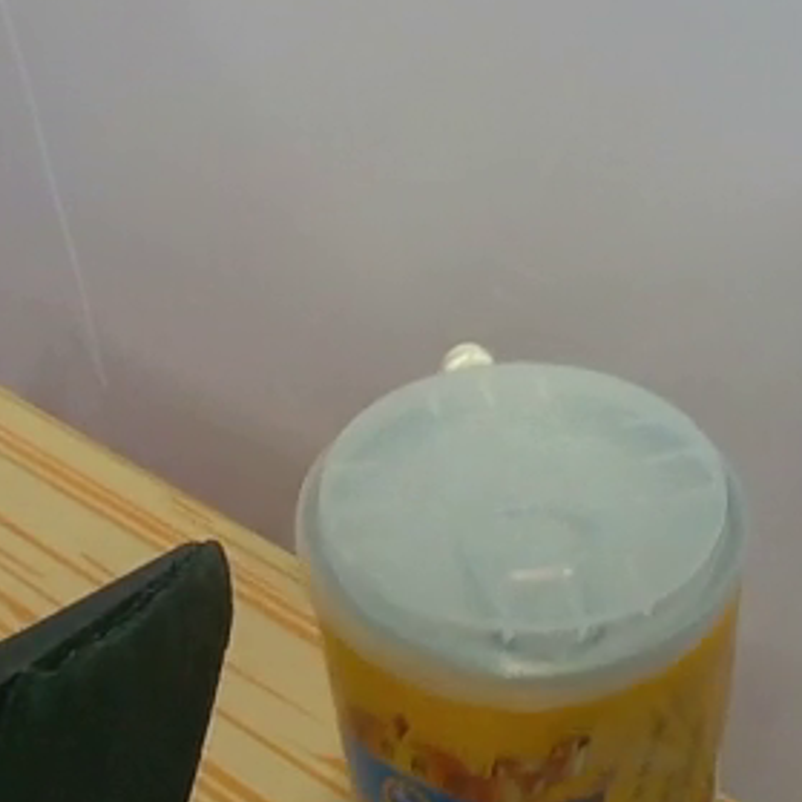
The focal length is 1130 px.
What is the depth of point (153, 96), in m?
0.43
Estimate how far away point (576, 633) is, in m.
0.15
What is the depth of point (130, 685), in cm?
11.6
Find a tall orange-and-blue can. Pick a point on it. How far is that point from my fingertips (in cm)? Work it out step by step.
Where the fingertips would meet: at (545, 562), depth ≈ 14.9 cm
Tall orange-and-blue can: at (518, 725), depth ≈ 15.2 cm
Forward = object depth − fingertip depth = 15.2 − 14.9 = 0.3 cm
Right of the fingertips ≈ -0.4 cm
Down from the fingertips ≈ 2.3 cm
Straight-line distance = √(forward² + right² + down²) = √(0.3² + (-0.4)² + 2.3²) = 2.4 cm
